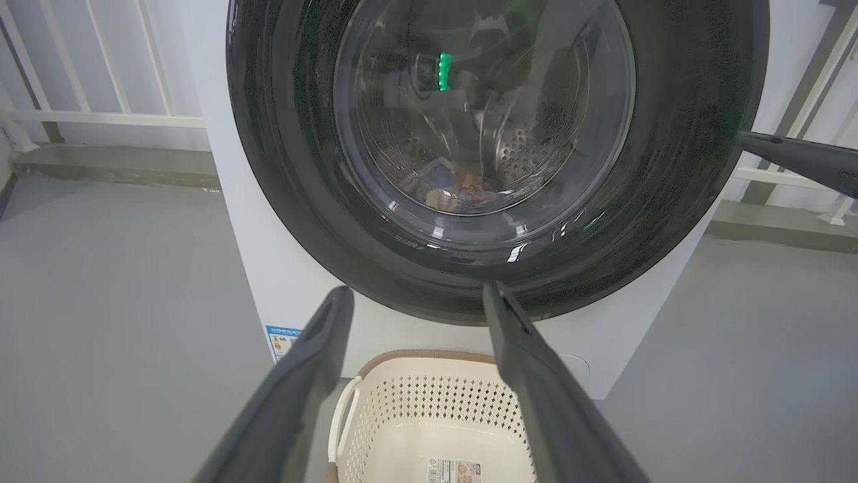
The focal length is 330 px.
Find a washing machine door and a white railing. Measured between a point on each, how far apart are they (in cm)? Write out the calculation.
Washing machine door: at (281, 167), depth: about 32.5 cm
White railing: at (100, 121), depth: about 111.9 cm
Gap in the image plane: about 107.2 cm
Depth gap = 111.9 - 32.5 = 79.4 cm
Straight-line distance = sqrt(gap in the image plane^2 + depth gap^2) = sqrt(107.2^2 + 79.4^2) = 133.4 cm
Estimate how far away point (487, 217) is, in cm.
39.3
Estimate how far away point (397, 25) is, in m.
0.296
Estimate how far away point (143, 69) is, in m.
1.014
